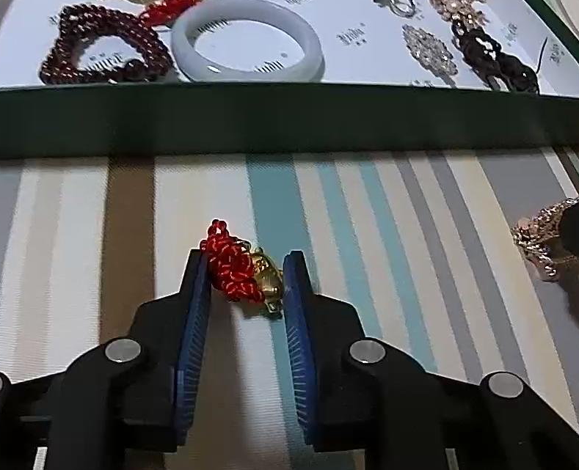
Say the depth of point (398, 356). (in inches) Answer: Looks like 3.3 inches.
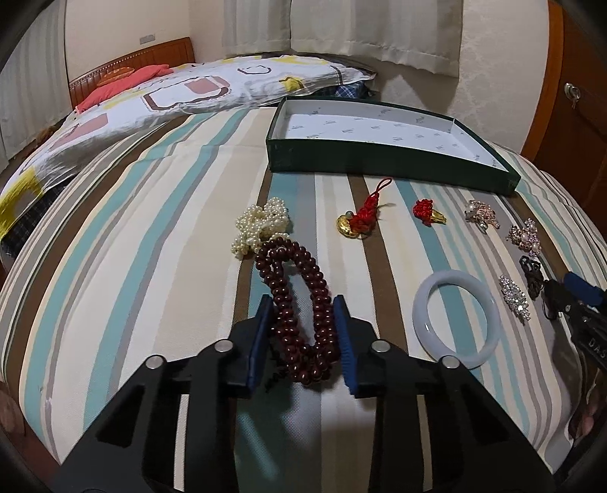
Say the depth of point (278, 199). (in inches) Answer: Looks like 7.1 inches.
